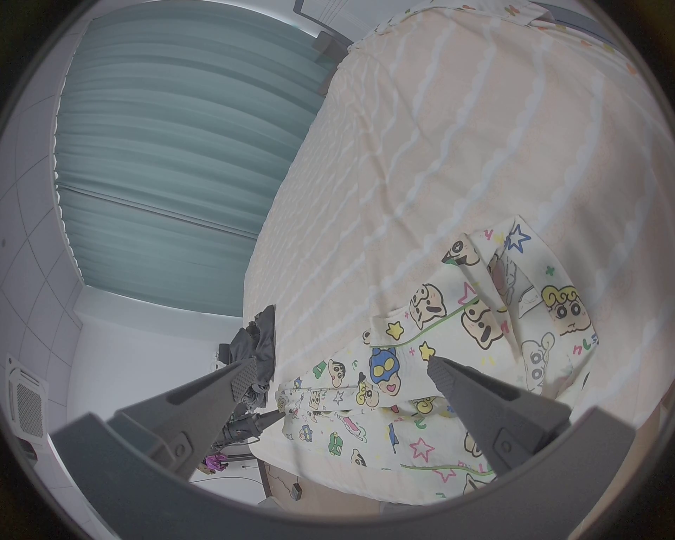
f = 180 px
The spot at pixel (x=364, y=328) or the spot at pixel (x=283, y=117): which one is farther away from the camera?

That's the spot at pixel (x=283, y=117).

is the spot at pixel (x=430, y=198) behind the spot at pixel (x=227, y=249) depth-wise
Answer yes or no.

No

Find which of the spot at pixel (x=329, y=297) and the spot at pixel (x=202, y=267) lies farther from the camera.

My answer is the spot at pixel (x=202, y=267).

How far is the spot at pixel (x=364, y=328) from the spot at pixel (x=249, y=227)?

I'd say 175.1 centimetres.

